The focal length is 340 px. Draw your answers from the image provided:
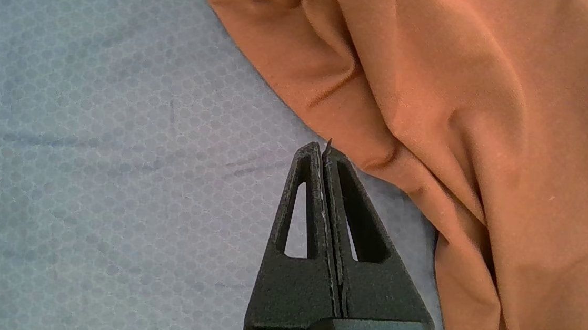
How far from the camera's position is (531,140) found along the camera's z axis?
23.6 centimetres

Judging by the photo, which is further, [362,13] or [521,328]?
[521,328]

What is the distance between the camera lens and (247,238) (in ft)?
0.723

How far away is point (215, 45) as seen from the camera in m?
0.220

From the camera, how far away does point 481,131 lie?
8.91 inches

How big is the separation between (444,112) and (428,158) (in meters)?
0.037

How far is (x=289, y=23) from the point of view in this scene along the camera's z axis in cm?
21.3

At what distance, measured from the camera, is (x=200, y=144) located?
21.6 cm

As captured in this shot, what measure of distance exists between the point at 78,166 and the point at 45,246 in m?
0.049

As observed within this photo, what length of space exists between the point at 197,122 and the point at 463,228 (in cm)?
19.1

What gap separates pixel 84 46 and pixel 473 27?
235mm

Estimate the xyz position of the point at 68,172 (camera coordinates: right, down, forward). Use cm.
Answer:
(-13.4, 0.4, 20.2)

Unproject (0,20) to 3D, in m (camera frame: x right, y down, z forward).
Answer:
(-0.174, -0.086, 0.201)

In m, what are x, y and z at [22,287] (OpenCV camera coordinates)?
(-0.156, 0.070, 0.194)

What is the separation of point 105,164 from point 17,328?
0.340ft

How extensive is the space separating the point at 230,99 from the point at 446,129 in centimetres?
14.4

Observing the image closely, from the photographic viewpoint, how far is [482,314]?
0.763ft

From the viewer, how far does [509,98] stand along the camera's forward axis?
0.723 feet

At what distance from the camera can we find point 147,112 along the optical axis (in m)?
0.211
